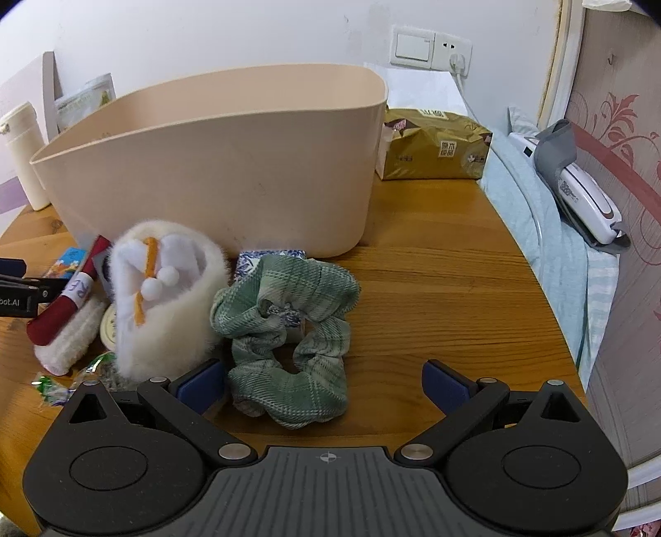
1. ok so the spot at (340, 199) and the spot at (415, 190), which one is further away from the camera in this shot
The spot at (415, 190) is further.
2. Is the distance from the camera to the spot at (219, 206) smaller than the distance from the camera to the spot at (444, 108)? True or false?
true
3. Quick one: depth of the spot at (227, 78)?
About 272 mm from the camera.
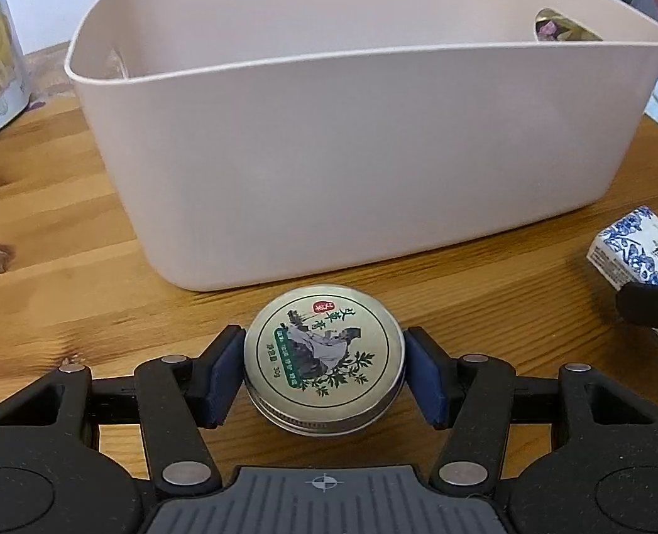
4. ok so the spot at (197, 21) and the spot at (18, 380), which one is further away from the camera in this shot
The spot at (197, 21) is further.
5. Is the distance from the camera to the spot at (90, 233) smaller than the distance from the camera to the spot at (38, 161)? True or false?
true
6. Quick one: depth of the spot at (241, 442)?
About 173 mm from the camera.
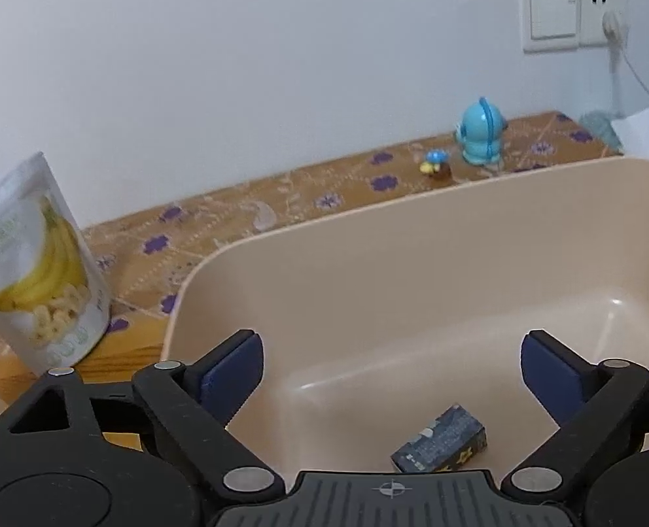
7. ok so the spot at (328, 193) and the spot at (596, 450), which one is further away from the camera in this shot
The spot at (328, 193) is further.
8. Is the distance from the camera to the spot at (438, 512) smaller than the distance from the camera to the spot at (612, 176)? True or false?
true
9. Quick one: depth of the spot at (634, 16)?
About 510 mm from the camera.
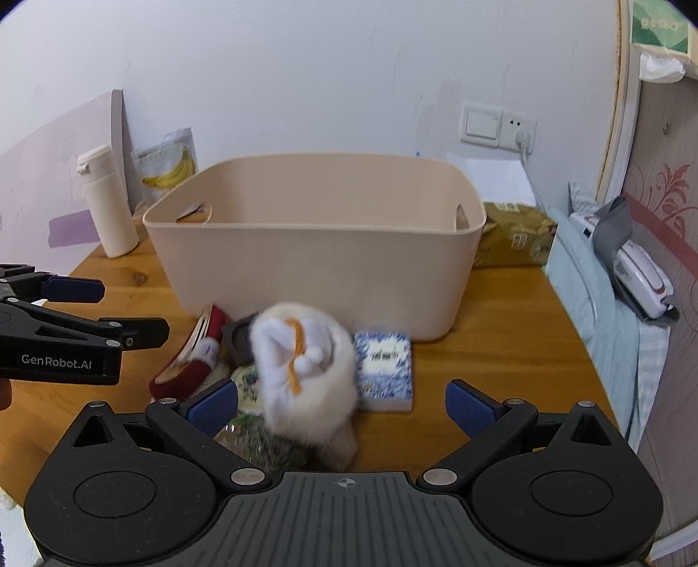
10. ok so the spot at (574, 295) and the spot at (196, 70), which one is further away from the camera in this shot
The spot at (196, 70) is further.
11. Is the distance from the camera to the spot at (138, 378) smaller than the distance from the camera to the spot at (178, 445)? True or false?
false
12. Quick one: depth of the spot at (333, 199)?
About 397 mm from the camera.
